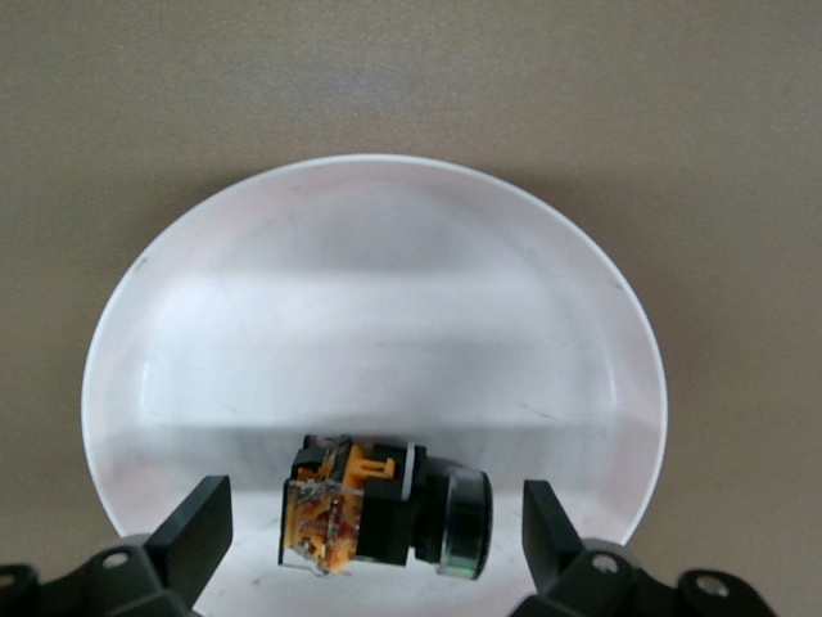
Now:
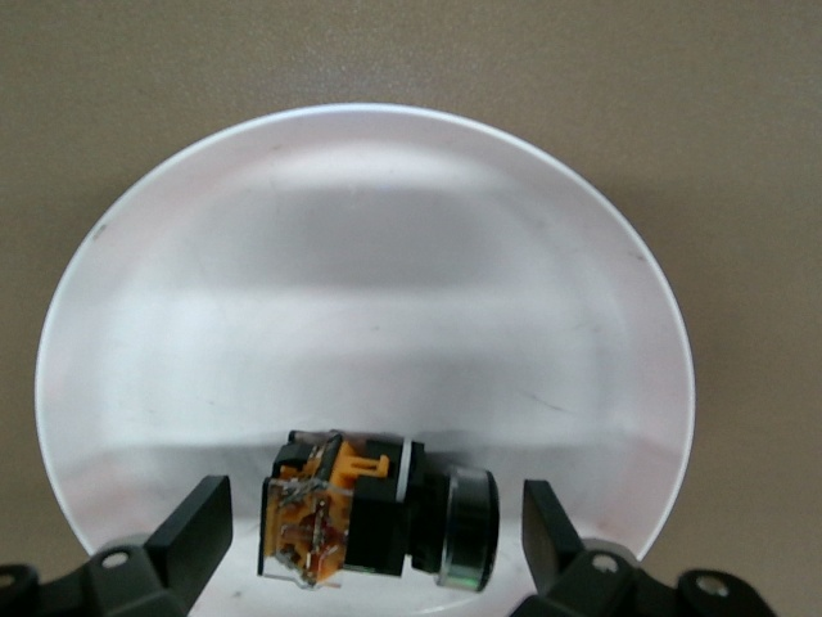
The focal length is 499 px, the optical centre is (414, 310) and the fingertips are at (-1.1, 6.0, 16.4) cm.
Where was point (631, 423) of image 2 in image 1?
[611, 426]
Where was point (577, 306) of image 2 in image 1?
[563, 325]
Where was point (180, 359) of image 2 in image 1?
[207, 368]
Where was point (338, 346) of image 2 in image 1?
[345, 353]
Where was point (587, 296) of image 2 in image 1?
[572, 316]
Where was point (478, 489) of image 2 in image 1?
[474, 488]
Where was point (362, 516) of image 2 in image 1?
[371, 513]
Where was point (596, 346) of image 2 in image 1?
[581, 361]
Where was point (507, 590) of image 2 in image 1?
[501, 579]
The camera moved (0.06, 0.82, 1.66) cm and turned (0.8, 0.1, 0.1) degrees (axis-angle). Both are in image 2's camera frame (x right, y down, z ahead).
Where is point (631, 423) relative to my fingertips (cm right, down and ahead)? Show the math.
Same point in image 1: (611, 426)
Lens distortion: small
With the camera's turn undone = (611, 426) rotated by (-0.8, -0.1, -0.1) degrees = (611, 433)
Shift in x = 611 - 631 = -20 px
Pixels from centre = 611 - 414 = 197 px
Depth = (focal length * move right - pixels from centre * move ahead) / shift = (499 * 0.06 - 197 * 1.66) / (-20) = (29.94 - 327.02) / (-20) = -297.08 / (-20) = 14.9 cm
Right of the camera = (x - centre x) * depth / focal length = (631 - 414) * 14.9 / 499 = 6.5 cm
Down from the camera = (y - centre y) * depth / focal length = (423 - 310) * 14.9 / 499 = 3.4 cm
Offset = (right, down, depth) - fingertips = (6.5, 3.4, 14.9) - (-1.1, 6.0, 16.4) = (7.6, -2.6, -1.5) cm
Between the fingers? no
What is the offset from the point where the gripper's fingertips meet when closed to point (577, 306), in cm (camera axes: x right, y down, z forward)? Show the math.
Same point in image 1: (563, 325)
Lens distortion: small
With the camera's turn undone = (563, 325) rotated by (-0.8, -0.1, -0.1) degrees = (562, 332)
Shift in y = 332 - 306 = 26 px
Pixels from centre = 332 - 310 = 22 px
Depth = (focal length * move down - pixels from centre * move ahead) / shift = (499 * 0.82 - 22 * 1.66) / 26 = (409.18 - 36.52) / 26 = 372.66 / 26 = 14.3 cm
Right of the camera = (x - centre x) * depth / focal length = (577 - 414) * 14.3 / 499 = 4.7 cm
Down from the camera = (y - centre y) * depth / focal length = (306 - 310) * 14.3 / 499 = -0.1 cm
Offset = (right, down, depth) - fingertips = (4.7, -0.1, 14.3) - (-1.1, 6.0, 16.4) = (5.8, -6.1, -2.1) cm
Between the fingers? no
